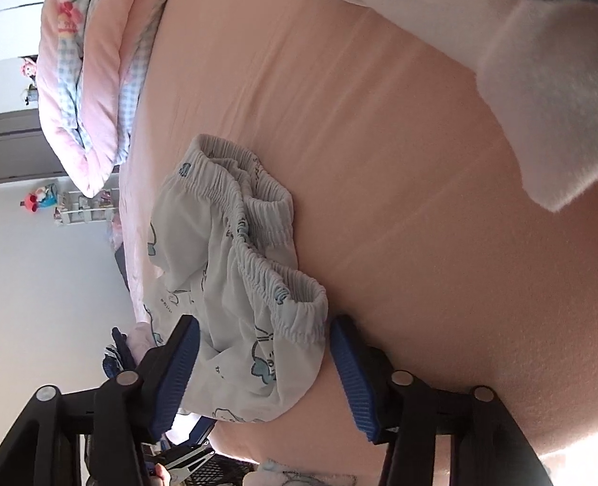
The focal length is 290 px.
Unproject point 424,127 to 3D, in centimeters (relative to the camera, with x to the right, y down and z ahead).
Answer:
(4.0, -3.6, 8.1)

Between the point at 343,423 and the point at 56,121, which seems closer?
the point at 343,423

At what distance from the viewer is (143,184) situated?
0.605 m

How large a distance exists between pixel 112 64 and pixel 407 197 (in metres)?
0.748

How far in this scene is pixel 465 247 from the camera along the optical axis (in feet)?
0.246

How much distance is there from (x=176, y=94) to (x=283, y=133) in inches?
11.11

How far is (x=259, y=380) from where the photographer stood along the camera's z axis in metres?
0.137

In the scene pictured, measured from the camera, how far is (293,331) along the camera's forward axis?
11.0 cm

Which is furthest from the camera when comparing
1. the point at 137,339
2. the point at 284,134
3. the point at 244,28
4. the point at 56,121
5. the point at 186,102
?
the point at 56,121

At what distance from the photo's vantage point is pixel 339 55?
0.105 meters

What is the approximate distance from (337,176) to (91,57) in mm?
724

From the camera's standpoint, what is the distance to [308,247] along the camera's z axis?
0.135 metres

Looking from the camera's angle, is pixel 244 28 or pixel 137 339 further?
pixel 137 339

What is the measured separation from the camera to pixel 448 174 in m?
0.077

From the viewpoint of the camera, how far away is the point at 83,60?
1.551ft

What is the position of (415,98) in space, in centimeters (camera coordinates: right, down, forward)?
(3.9, -4.6, 8.1)
